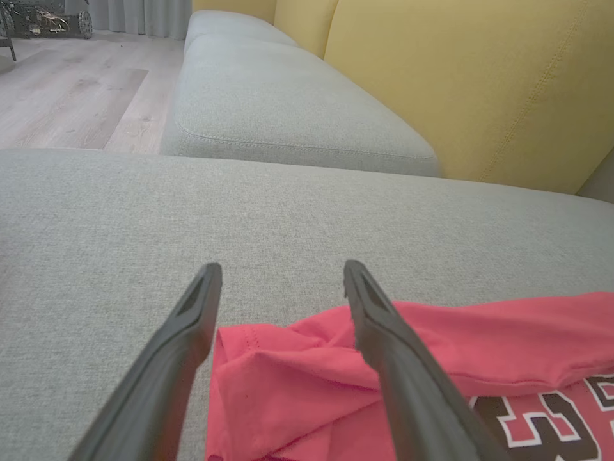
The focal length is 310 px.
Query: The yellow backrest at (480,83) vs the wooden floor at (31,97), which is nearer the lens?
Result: The yellow backrest sits closer.
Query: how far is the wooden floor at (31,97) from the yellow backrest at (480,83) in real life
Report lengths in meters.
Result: Approximately 1.766 m.
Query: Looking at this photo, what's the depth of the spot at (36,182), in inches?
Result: Around 10.6 in.
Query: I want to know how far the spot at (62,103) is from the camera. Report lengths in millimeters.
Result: Approximately 1322 mm.
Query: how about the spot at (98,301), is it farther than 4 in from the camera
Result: Yes
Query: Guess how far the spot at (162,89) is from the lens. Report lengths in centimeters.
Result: 171.2 cm, roughly.
